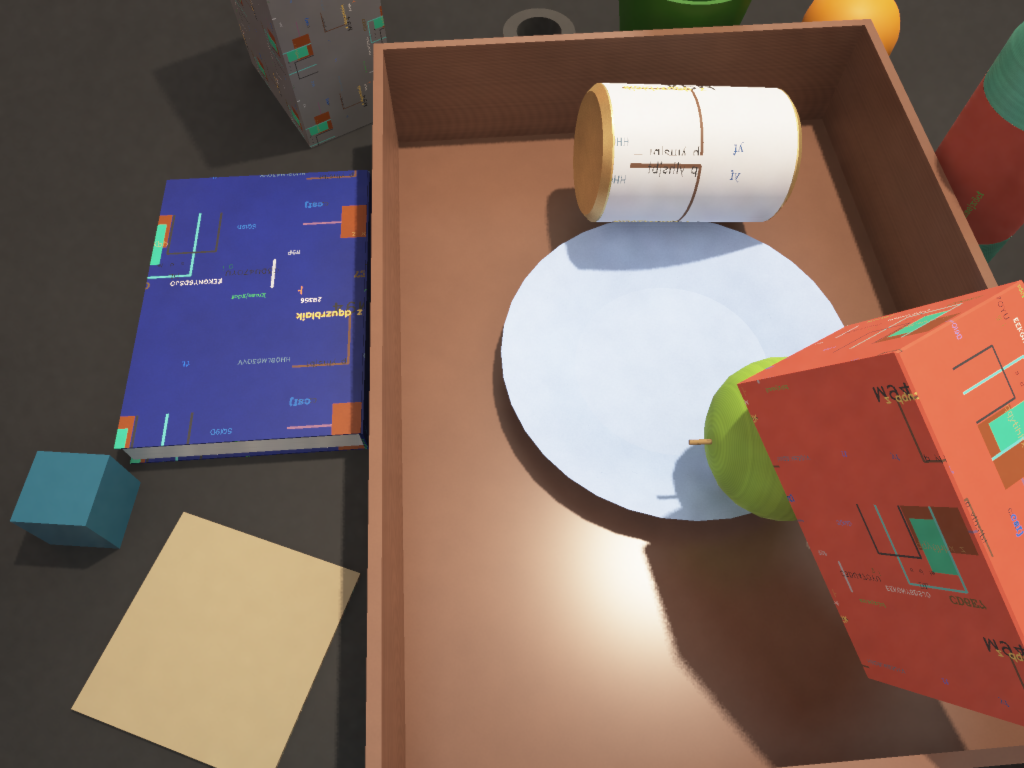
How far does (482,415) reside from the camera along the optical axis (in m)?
0.413

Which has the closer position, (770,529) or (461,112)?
(770,529)

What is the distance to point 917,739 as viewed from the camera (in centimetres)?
33.7

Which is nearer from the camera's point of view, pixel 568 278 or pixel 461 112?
pixel 568 278

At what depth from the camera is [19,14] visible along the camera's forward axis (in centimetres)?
58.0

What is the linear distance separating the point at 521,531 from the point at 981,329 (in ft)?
0.726

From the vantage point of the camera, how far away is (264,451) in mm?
405

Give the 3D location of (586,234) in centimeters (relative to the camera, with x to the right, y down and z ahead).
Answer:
(4.4, -8.8, 44.9)

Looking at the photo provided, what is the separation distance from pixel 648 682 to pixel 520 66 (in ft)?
1.164

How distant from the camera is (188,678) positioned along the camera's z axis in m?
0.349

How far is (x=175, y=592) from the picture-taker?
368mm

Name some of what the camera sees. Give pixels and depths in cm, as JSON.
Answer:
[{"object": "tile", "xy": [220, 646], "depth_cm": 35.6}, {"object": "can", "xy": [685, 153], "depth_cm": 39.6}]

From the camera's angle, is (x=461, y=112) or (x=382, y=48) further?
(x=461, y=112)

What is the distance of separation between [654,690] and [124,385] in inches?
12.67

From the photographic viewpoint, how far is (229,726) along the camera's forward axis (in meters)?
0.339

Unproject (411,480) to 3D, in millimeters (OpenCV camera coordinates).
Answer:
(-52, 50, 395)

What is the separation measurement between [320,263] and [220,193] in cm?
8.6

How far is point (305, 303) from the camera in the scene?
1.404 ft
